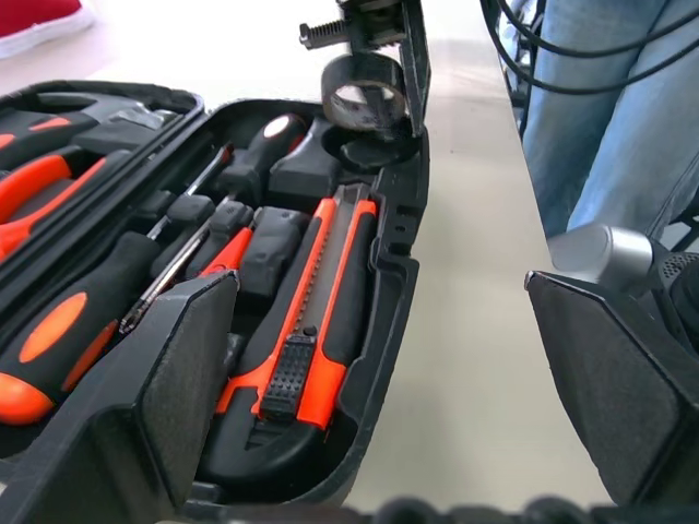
Input: How far off is pixel <538, 241> from whoever took this picture? (Unit: metres)
Output: 0.244 metres
Input: Out of pixel <106, 378> and pixel <310, 198>, which one is the farther away?
Output: Pixel <310, 198>
Input: Tell me the distance from the viewpoint to pixel <178, 245>. (Unit: metres)
Output: 0.196 metres
Input: For my depth test, please say which of pixel <287, 288> and pixel <193, 296> is the farther object.
Output: Pixel <287, 288>
Input: If I'm looking through this camera, how far away is pixel <174, 212>? (Unit: metres)
Output: 0.207 metres
Input: Let me check the distance from pixel <287, 288> to pixel <538, 241>. (Unit: metres)
Output: 0.151 metres
